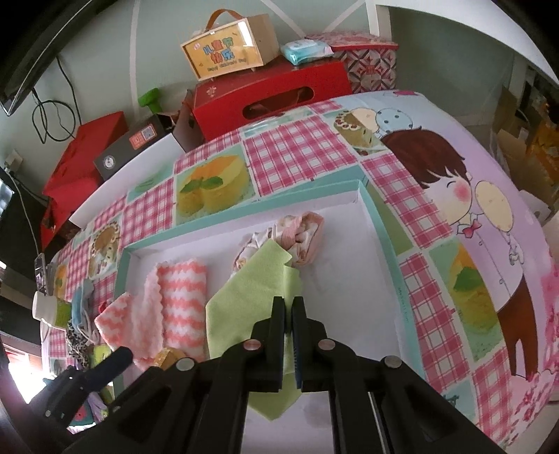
<question>Work out how far the green cloth at (244, 307) is from the crumpled floral fabric at (300, 238).</question>
<answer>Best guess: 0.069 m.</answer>
<question>In this picture, how far from the camera is pixel (132, 325)?</question>
<answer>0.170 m, roughly.</answer>
<question>Depth estimate for the crumpled floral fabric at (300, 238), please.</question>
<answer>Depth: 0.170 m.</answer>
<question>Measured from the camera, is pixel (377, 333) farther than pixel (325, 370)? Write 1 for yes and 0 for no.</question>
<answer>1</answer>
<question>Which of these two is further from the camera: pixel (175, 154), the green cloth at (244, 307)?</question>
<answer>It's pixel (175, 154).</answer>
<question>depth from camera for pixel (265, 404)</question>
<answer>About 0.131 m from the camera.</answer>
